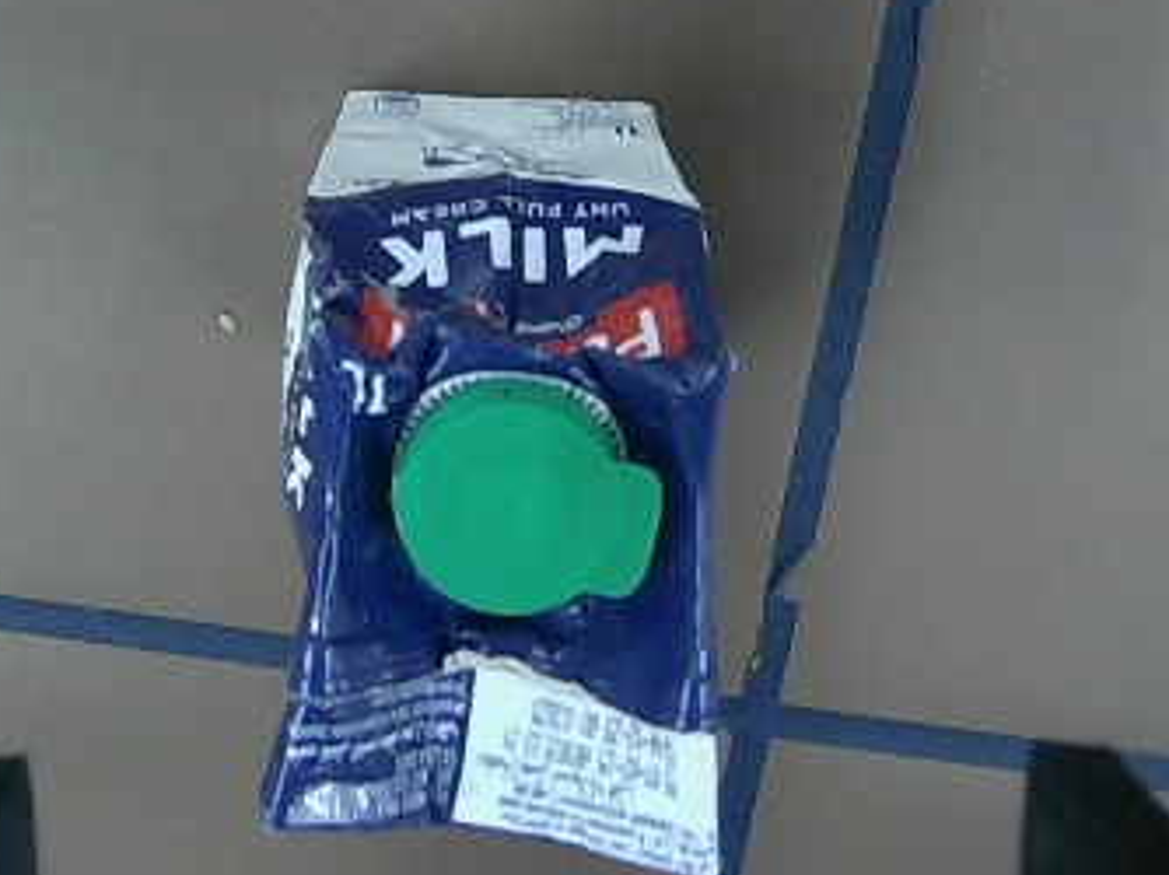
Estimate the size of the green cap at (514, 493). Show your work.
Actual size ≈ 3.5 cm
Opposite edges: (393, 493), (659, 493)
Size in pixels = 659 - 393 = 266 px
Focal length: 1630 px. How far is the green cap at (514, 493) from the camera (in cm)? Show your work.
Distance from the camera = focal length × actual size / size in pixels = 1630 × 3.5 / 266 = 21.4 cm
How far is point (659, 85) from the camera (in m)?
0.388
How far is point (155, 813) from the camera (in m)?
0.438
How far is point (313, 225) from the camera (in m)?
0.274
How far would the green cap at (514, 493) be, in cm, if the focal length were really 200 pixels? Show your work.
Distance from the camera = focal length × actual size / size in pixels = 200 × 3.5 / 266 = 2.6 cm
